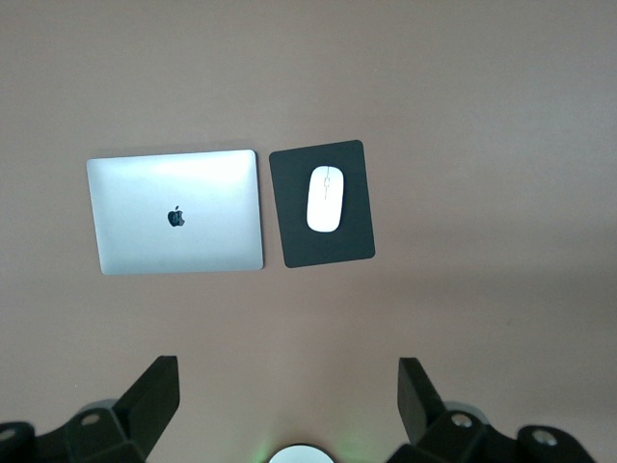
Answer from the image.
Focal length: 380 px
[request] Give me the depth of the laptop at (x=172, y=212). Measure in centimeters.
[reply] It's about 66.5 centimeters away.
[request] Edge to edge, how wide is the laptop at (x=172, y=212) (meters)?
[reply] 0.211 meters or so.
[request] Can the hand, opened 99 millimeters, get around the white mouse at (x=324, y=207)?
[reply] Yep
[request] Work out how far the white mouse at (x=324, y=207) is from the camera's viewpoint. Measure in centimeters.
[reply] 63.9 centimeters, roughly.
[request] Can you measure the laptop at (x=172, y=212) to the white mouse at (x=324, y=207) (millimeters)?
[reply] Somewhere around 272 millimeters.
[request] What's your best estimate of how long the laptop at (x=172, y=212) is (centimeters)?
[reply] I'd put the laptop at (x=172, y=212) at 30.4 centimeters.
